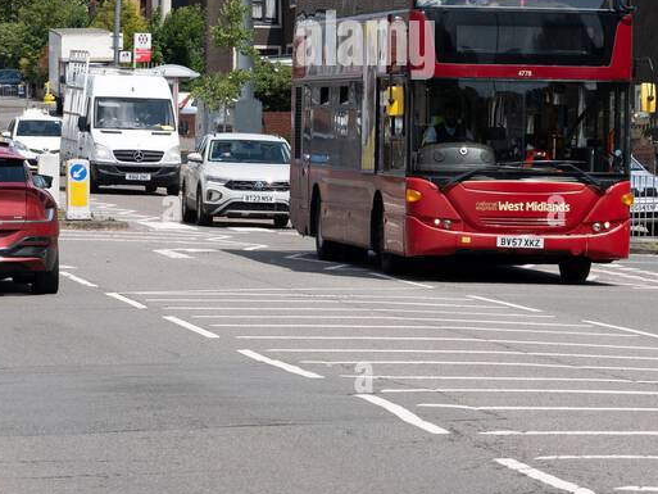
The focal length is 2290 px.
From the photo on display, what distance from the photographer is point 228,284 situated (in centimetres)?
2654

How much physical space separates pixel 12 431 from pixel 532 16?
1392 cm

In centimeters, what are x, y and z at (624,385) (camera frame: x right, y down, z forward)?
(209, 98, 1633)

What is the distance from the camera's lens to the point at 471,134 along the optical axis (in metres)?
26.8

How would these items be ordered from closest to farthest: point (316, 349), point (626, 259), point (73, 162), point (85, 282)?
1. point (316, 349)
2. point (85, 282)
3. point (626, 259)
4. point (73, 162)

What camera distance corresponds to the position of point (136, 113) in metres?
53.1

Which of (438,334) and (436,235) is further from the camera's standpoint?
(436,235)

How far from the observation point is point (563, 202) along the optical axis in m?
27.1

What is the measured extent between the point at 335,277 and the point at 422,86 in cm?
287

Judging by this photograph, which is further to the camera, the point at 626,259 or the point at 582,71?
the point at 626,259

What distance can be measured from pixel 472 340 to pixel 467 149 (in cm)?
730

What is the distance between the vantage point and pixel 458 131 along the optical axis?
87.8ft

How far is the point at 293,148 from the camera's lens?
33.8 meters

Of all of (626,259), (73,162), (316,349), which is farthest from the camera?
(73,162)

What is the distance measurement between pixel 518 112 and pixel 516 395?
38.2 ft

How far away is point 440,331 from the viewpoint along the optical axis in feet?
67.8

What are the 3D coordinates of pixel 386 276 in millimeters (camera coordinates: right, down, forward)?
(729, 371, 29008)

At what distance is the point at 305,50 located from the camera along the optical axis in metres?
32.6

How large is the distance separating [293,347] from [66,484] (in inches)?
295

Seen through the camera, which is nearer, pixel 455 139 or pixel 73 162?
pixel 455 139

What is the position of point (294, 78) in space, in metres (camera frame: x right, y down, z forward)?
(-0.50, -2.41, 32.93)

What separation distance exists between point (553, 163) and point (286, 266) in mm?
4759

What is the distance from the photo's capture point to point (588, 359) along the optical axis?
59.8 feet
